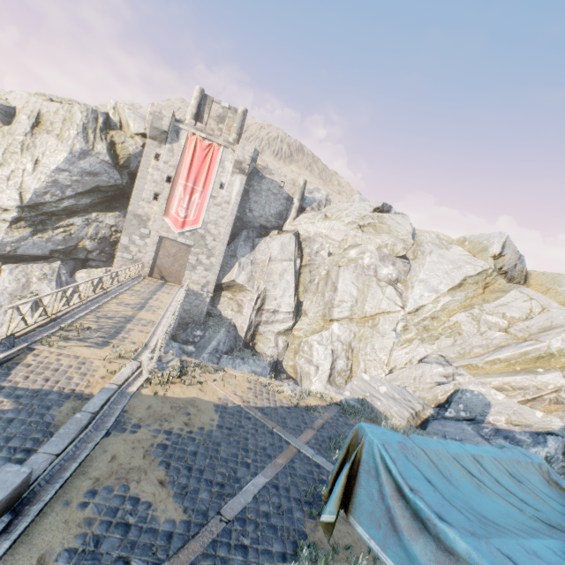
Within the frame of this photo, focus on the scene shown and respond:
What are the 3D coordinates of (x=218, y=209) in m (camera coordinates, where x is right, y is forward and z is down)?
(-6.11, 26.98, -6.96)

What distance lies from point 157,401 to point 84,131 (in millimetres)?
26518

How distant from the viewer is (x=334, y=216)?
30.9 m

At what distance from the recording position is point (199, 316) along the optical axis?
2791cm

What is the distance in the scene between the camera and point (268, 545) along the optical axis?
5.07m

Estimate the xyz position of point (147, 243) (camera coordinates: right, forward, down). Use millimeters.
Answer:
(-12301, 25812, -3590)

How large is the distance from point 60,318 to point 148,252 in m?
15.4

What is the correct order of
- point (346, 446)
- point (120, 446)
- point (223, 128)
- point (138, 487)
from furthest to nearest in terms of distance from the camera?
point (223, 128), point (120, 446), point (138, 487), point (346, 446)

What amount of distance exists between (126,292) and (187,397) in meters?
12.3

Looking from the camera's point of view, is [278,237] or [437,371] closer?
[437,371]

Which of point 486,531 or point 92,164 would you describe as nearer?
point 486,531

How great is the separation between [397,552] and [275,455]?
5240 millimetres

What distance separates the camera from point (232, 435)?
774 cm

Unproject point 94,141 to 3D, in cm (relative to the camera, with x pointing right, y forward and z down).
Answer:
(-1636, 2452, -1222)

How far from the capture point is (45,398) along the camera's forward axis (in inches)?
291

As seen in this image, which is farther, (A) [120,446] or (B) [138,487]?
(A) [120,446]

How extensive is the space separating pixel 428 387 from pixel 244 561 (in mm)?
13465

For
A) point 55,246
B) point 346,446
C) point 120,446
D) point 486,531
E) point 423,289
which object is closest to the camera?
point 486,531

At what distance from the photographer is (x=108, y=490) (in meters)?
5.16

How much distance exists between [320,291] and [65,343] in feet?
67.7

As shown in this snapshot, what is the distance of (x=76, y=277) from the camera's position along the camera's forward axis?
82.3ft

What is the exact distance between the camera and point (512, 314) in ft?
62.1

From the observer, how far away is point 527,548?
96.3 inches
